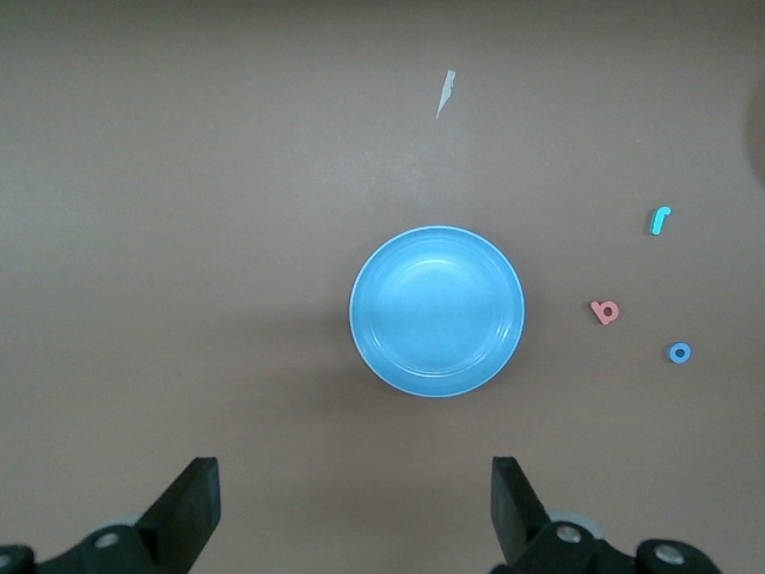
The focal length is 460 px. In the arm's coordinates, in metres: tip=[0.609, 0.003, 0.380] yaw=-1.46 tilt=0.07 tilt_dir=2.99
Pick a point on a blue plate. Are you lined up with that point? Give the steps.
Blue plate: at (436, 298)
Spot straight below the gripper: (383, 293)
Error right in the picture ≈ 0.062 m
Error up in the picture ≈ -0.008 m
Picture right, in the arm's axes = (cos(yaw), sin(yaw)) = (cos(-1.46), sin(-1.46)) = (0.111, -0.994)
Picture up, in the arm's axes = (-sin(yaw), cos(yaw)) = (0.994, 0.111)
Move = error right · picture right + error up · picture up = 0.062 · (0.111, -0.994) + (-0.008) · (0.994, 0.111) = (-0.001, -0.063) m
Goal = tip + move = (0.609, 0.003) + (-0.001, -0.063) = (0.608, -0.060) m
Length of the move = √((-0.001)² + (-0.063)²) = 0.063 m
Lined up (within 0.02 m)? 0.063 ≥ 0.02, so no
